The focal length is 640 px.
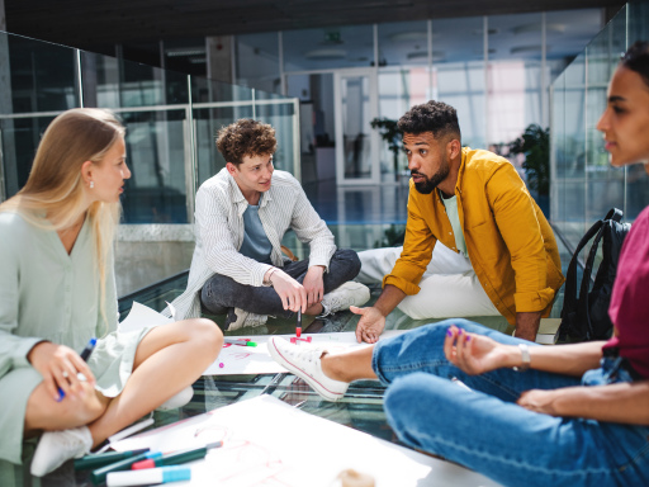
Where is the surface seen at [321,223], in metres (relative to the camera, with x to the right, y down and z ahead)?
(-0.02, -0.11, 3.67)

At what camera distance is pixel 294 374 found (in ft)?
7.80

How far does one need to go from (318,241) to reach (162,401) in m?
1.69

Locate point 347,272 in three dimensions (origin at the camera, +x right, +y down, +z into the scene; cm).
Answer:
(13, 16, 366)

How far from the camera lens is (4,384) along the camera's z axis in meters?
1.67

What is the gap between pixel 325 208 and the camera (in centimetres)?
927

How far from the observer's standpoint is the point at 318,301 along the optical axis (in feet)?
11.1

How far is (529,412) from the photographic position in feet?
4.58

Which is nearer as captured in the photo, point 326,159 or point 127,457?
point 127,457

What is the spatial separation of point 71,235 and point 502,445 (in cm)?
136

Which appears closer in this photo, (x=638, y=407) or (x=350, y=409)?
(x=638, y=407)

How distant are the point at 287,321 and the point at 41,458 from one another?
1894mm

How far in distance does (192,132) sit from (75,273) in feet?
13.7

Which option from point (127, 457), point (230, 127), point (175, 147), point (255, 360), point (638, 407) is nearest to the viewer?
point (638, 407)

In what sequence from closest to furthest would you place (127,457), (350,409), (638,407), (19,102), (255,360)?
(638,407) < (127,457) < (350,409) < (255,360) < (19,102)

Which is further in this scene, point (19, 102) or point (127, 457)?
point (19, 102)

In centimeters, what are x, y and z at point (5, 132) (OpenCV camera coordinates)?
(-191, -66, 381)

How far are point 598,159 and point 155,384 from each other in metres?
3.73

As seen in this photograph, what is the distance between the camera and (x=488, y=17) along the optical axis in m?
12.1

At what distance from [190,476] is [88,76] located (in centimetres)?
321

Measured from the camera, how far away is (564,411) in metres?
1.38

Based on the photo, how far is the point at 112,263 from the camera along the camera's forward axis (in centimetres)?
214

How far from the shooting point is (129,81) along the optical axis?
528 cm
